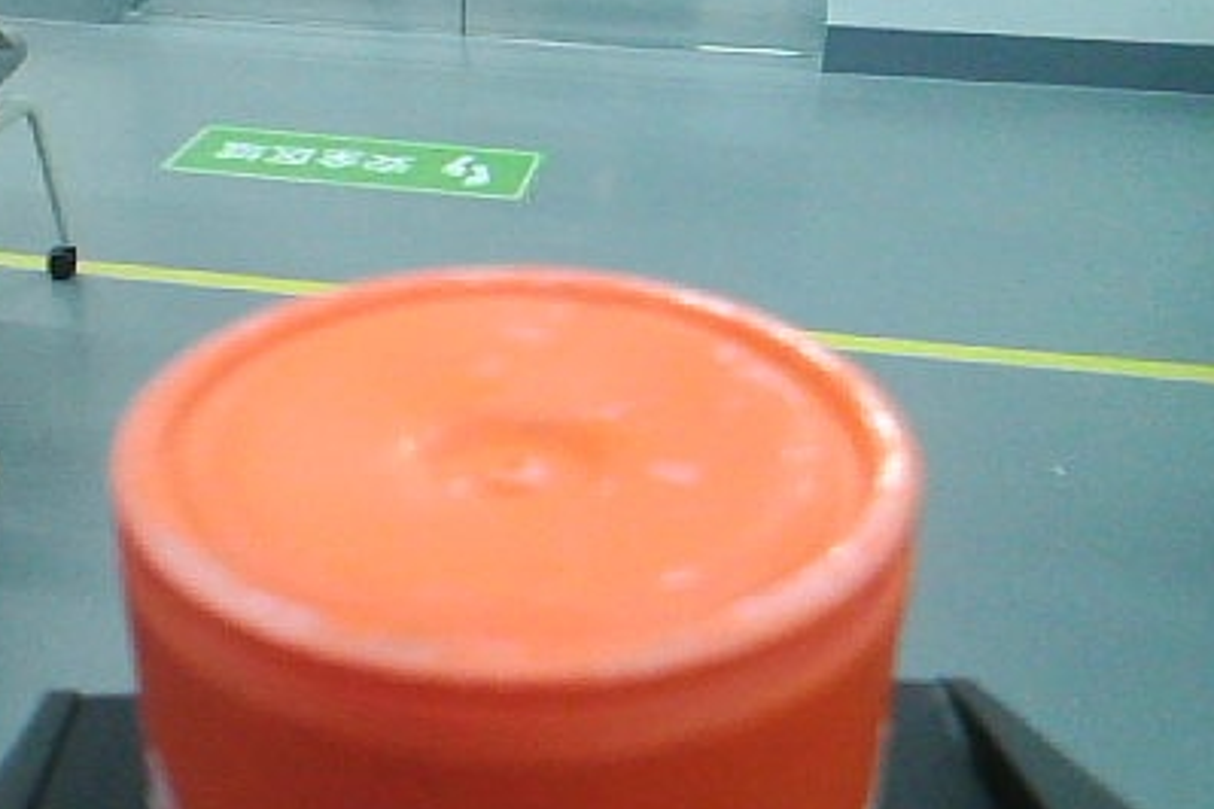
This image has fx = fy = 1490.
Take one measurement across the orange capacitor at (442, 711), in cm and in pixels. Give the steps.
Physical span: about 4.0 cm
Edges: (141, 711), (889, 711)
Span in the image = 889 - 141 = 748 px
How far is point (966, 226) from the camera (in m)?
2.871
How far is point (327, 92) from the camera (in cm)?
360.2
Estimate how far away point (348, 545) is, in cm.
7.7
